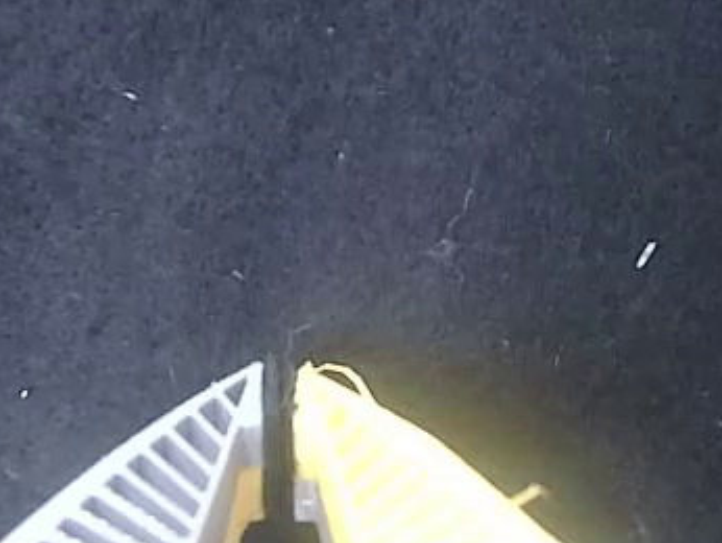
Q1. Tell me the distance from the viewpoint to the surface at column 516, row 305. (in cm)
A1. 13.8 cm.

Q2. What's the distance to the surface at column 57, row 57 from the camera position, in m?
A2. 0.131 m.

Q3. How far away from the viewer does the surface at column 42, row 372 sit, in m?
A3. 0.130 m.

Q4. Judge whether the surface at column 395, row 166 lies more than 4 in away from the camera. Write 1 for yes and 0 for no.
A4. 1

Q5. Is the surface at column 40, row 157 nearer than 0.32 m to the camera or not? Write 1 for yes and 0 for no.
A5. 1

